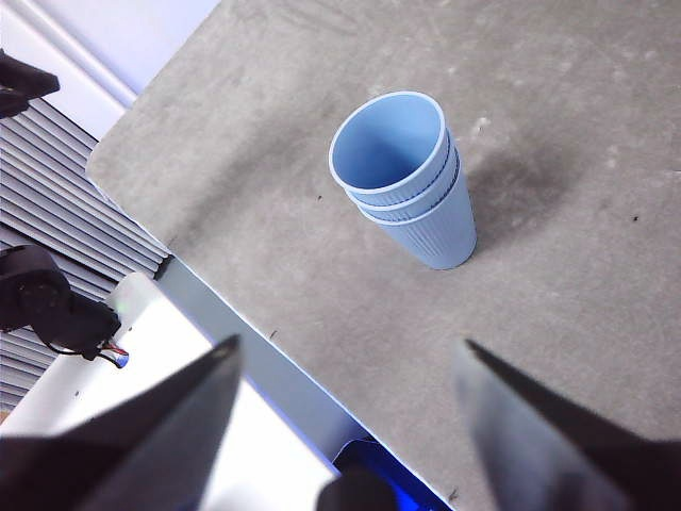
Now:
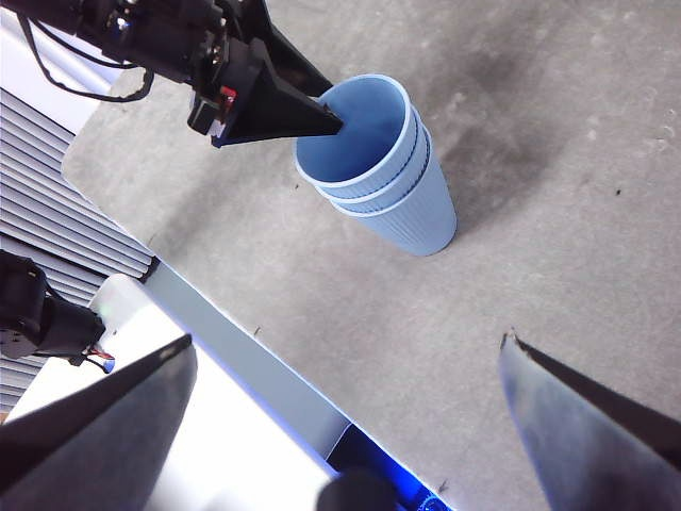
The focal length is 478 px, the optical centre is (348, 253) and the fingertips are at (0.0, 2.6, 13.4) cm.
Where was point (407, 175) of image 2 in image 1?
[437, 187]
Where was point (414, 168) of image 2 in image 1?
[444, 181]
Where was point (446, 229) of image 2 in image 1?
[466, 244]
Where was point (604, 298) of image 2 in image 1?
[619, 319]
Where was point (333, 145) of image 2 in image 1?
[367, 154]
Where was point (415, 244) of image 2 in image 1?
[436, 256]
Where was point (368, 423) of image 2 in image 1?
[381, 429]
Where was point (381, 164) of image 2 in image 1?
[414, 174]
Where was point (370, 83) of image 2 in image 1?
[407, 100]
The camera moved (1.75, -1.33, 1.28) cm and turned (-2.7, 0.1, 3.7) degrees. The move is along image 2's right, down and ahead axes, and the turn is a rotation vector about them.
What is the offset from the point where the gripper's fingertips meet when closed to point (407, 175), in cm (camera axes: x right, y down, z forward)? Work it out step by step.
Match in image 1: (437, 187)
Lens distortion: small
With the camera's turn undone = (437, 187) rotated by (2.7, -0.1, -3.7) degrees = (432, 158)
Parallax in x = 432 - 407 = 25 px
Pixels from centre = 432 - 348 = 84 px
Depth = (focal length * move right - pixels from centre * move ahead) / parallax = (478 * 1.75 - 84 * 1.28) / 25 = (836.5 - 107.52) / 25 = 728.98 / 25 = 29.2 cm
Right of the camera = (x - centre x) * depth / focal length = (407 - 348) * 29.2 / 478 = 3.6 cm
Down from the camera = (y - centre y) * depth / focal length = (175 - 253) * 29.2 / 478 = -4.8 cm
From the fingertips = (right, down, depth) - fingertips = (3.6, -4.8, 29.2) - (0.0, 2.6, 13.4) = (3.6, -7.4, 15.8) cm
If I closed now, would that point be between the fingertips? no
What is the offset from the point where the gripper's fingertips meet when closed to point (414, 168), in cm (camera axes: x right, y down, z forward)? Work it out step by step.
Match in image 1: (444, 181)
Lens distortion: small
With the camera's turn undone = (444, 181) rotated by (2.7, -0.1, -3.7) degrees = (438, 152)
Parallax in x = 438 - 414 = 24 px
Pixels from centre = 438 - 348 = 90 px
Depth = (focal length * move right - pixels from centre * move ahead) / parallax = (478 * 1.75 - 90 * 1.28) / 24 = (836.5 - 115.2) / 24 = 721.3 / 24 = 30.1 cm
Right of the camera = (x - centre x) * depth / focal length = (414 - 348) * 30.1 / 478 = 4.2 cm
Down from the camera = (y - centre y) * depth / focal length = (168 - 253) * 30.1 / 478 = -5.4 cm
From the fingertips = (right, down, depth) - fingertips = (4.2, -5.4, 30.1) - (0.0, 2.6, 13.4) = (4.2, -8.0, 16.7) cm
If I closed now, would that point be between the fingertips? no
